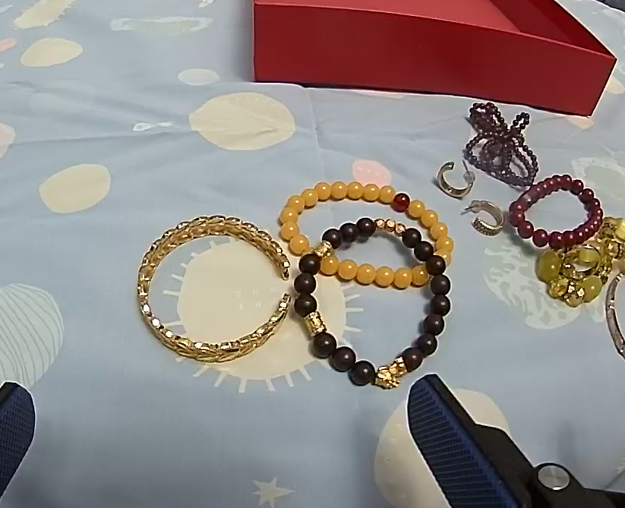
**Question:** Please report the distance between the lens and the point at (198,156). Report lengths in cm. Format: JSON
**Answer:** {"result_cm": 21}

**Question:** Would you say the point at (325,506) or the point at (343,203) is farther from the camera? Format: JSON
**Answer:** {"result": "point at (343,203)"}

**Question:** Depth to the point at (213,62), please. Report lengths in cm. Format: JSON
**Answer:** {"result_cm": 27}

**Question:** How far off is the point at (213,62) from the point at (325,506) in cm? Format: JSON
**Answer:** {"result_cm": 25}

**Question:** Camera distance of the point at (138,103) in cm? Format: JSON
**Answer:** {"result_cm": 23}

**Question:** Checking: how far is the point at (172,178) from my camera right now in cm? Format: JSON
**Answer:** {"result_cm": 20}

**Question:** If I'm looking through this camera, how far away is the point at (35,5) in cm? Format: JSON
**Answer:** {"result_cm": 33}

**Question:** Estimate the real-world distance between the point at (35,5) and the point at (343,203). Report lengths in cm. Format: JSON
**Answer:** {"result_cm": 35}

